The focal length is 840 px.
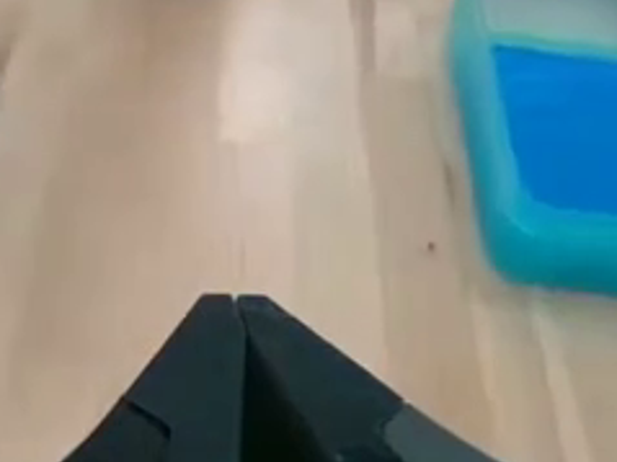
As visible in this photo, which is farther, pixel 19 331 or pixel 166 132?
pixel 166 132

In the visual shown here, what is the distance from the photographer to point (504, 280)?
19.21 inches

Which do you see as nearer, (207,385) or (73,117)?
(207,385)

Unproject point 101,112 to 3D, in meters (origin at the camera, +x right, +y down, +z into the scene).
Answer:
(-0.132, -0.076, 0.516)

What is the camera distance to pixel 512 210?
0.46 m

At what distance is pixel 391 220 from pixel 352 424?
431 mm

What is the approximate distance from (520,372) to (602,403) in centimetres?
4.1

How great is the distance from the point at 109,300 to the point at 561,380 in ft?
0.76

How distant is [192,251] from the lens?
455mm

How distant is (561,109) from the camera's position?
1.909 ft

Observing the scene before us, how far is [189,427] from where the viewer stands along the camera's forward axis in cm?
6.9

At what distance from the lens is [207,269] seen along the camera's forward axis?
0.45 meters

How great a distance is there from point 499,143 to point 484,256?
65mm

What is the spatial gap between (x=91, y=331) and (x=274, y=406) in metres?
0.34

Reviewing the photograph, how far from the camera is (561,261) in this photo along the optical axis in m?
0.47

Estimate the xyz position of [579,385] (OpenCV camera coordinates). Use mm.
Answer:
(132, 77, 449)

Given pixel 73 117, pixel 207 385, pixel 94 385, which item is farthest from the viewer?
pixel 73 117

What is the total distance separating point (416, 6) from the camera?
2.152ft

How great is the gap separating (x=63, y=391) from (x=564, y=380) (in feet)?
0.82

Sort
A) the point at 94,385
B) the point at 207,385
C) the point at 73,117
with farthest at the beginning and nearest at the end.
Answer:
the point at 73,117 > the point at 94,385 > the point at 207,385

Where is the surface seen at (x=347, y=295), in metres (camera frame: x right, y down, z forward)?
(0.018, 0.034, 0.457)

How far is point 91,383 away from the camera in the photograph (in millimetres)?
388

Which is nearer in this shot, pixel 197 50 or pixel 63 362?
pixel 63 362
